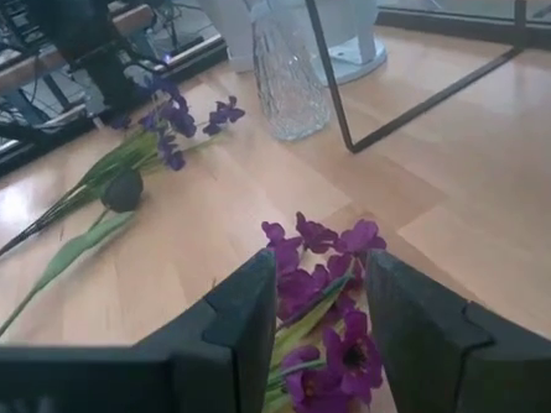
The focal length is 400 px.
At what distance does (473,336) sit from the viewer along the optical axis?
0.196 feet

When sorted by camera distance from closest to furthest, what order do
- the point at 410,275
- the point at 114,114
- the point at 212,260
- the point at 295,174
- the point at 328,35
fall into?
1. the point at 410,275
2. the point at 212,260
3. the point at 295,174
4. the point at 328,35
5. the point at 114,114

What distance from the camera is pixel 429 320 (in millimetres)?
66

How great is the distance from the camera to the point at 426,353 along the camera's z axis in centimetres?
6.8

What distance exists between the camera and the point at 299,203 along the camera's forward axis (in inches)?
12.61

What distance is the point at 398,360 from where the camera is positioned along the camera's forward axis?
0.081m

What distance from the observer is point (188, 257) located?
1.032 feet

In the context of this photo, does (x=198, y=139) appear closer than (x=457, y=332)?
No

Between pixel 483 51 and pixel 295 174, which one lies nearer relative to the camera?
pixel 295 174

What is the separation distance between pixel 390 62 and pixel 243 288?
17.83 inches

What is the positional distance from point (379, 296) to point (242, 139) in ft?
1.219

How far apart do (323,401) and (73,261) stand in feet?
0.909

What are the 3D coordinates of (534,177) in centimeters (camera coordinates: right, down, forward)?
(16.9, -1.9, 25.5)

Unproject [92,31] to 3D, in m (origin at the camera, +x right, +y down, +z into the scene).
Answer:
(-0.271, -0.259, 0.591)

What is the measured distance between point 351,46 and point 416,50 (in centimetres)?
7.8

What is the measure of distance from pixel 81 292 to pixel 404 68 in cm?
39.5

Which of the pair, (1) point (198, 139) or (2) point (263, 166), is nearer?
(2) point (263, 166)

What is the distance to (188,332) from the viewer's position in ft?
0.209

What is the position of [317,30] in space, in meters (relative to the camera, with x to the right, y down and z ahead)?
(0.030, -0.127, 0.286)

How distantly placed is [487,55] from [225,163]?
0.290 meters

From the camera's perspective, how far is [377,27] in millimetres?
578

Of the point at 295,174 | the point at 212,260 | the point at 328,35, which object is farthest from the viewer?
the point at 328,35

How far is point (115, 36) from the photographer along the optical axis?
61.8cm
